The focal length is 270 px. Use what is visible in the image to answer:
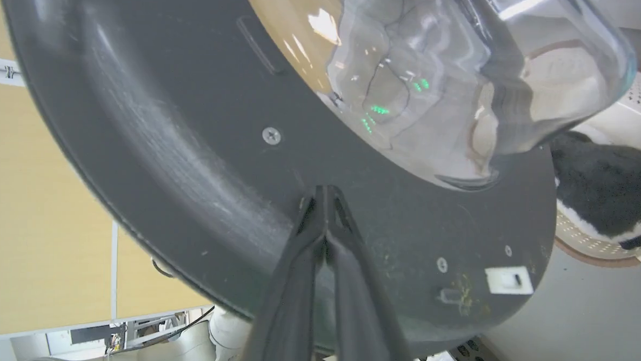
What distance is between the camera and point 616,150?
356 mm

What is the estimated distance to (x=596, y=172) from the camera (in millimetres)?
359

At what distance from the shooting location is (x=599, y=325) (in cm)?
42.7

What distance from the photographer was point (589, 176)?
0.365 metres

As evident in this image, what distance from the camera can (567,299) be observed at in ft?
1.544

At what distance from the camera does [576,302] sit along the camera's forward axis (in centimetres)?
45.8

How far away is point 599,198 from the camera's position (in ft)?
1.162

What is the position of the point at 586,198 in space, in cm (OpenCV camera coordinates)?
(38.1, 2.6, 36.7)

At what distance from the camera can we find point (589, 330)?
0.436 m

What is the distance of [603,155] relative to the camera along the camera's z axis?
357 millimetres
